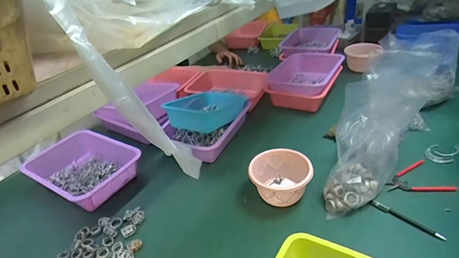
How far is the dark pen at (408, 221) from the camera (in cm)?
66.9
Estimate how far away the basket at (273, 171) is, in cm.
76.2
